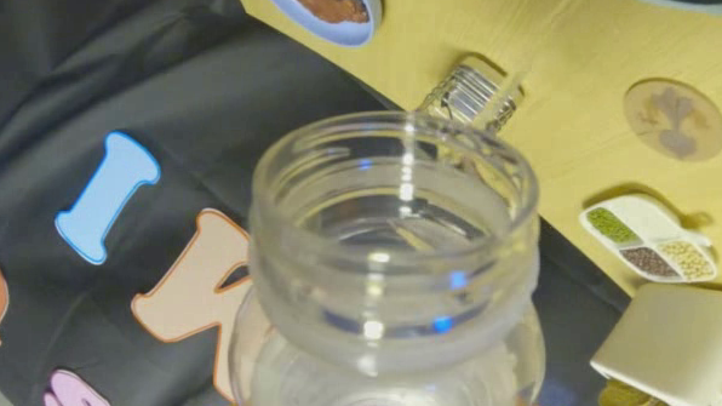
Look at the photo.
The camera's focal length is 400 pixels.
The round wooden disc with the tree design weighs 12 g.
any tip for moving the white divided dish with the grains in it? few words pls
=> keep it level, avoid spilling
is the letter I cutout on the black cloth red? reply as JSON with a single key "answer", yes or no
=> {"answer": "no"}
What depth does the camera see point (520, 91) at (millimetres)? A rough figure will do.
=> The depth is 344 mm.
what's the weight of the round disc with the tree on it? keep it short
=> 12 g
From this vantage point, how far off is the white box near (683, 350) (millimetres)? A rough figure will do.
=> Close to 285 mm.
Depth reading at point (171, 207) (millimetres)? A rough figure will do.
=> 691 mm.
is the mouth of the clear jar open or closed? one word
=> open
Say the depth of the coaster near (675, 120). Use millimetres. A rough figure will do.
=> It's about 223 mm away.
